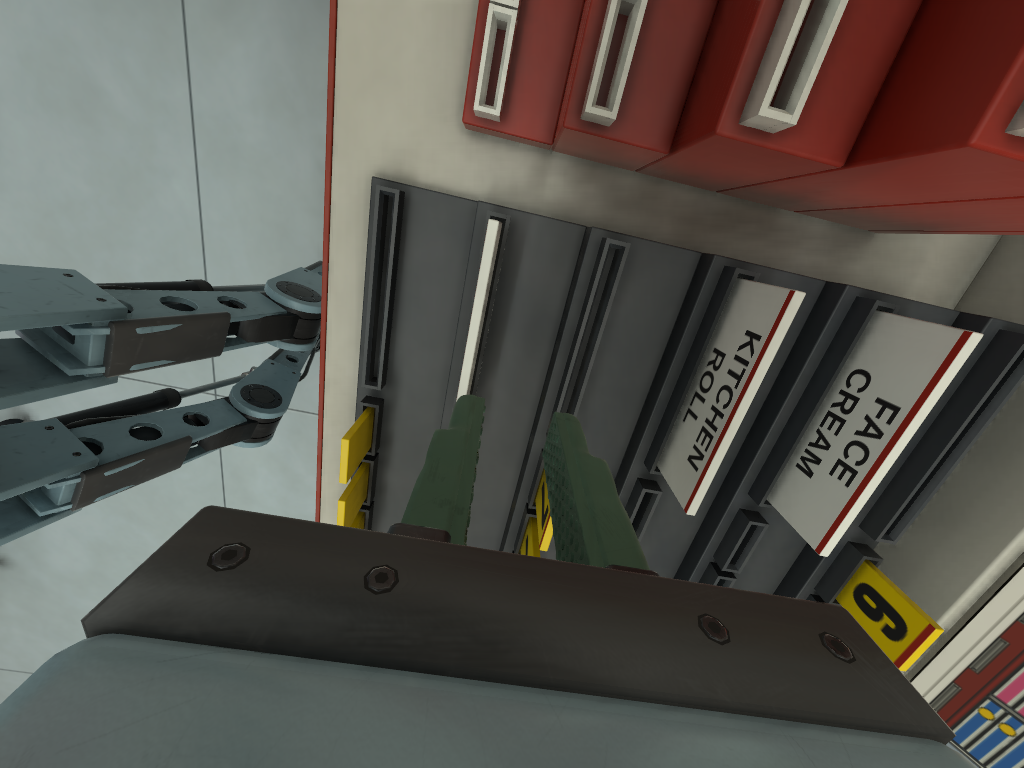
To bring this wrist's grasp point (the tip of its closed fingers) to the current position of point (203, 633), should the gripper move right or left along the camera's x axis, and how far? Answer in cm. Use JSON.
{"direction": "left", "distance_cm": 3.6}

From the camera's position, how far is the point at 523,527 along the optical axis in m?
0.277

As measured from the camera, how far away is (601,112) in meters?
0.161

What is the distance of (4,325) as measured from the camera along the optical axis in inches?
11.98

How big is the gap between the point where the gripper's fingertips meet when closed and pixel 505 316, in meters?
0.111

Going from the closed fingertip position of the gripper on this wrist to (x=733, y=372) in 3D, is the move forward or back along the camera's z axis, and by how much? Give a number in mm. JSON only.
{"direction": "forward", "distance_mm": 35}

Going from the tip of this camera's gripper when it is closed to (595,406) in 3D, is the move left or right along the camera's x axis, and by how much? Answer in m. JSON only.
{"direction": "right", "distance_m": 0.055}

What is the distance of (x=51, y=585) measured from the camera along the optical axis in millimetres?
1498

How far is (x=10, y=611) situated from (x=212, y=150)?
6.864 ft

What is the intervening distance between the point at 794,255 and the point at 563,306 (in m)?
0.156

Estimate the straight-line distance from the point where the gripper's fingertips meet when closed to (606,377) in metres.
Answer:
0.113

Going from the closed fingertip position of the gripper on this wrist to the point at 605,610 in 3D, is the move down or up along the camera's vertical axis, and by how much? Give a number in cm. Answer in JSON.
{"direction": "down", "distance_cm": 1.7}

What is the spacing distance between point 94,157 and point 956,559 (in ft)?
5.360

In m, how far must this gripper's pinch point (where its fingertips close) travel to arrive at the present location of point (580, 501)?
0.056

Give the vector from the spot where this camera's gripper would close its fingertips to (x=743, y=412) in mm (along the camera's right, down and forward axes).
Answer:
(108, -3, 27)

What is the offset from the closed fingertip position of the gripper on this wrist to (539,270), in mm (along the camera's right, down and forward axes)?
(16, -87, 82)

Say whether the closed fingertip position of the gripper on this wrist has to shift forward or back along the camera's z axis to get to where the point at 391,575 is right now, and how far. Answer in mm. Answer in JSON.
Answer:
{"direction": "back", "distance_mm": 97}

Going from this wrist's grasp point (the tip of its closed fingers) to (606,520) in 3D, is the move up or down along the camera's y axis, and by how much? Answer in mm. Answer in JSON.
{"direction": "down", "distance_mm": 17}

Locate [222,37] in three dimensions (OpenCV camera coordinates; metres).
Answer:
(-0.651, -0.779, 0.854)

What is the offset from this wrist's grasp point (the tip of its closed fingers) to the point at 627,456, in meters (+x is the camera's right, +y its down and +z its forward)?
(0.079, 0.033, 0.111)
